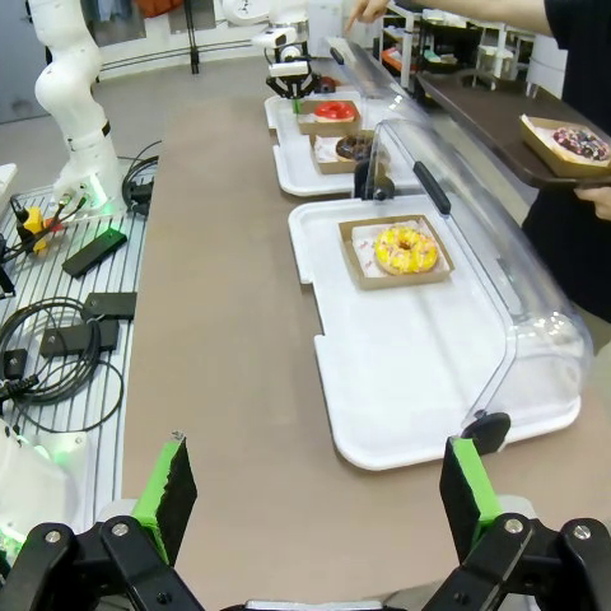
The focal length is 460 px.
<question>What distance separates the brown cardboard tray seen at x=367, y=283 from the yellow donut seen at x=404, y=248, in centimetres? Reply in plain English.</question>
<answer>The actual distance between the brown cardboard tray seen at x=367, y=283 and the yellow donut seen at x=404, y=248 is close to 8.7 centimetres.</answer>
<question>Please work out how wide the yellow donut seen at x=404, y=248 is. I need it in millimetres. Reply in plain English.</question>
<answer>The physical width of the yellow donut seen at x=404, y=248 comes out to 93 millimetres.</answer>
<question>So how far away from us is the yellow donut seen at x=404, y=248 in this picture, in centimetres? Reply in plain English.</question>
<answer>The distance between the lens and the yellow donut seen at x=404, y=248 is 66.4 centimetres.</answer>
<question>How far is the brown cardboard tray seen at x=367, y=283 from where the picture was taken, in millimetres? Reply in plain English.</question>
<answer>From the lens, the brown cardboard tray seen at x=367, y=283 is about 633 millimetres away.</answer>
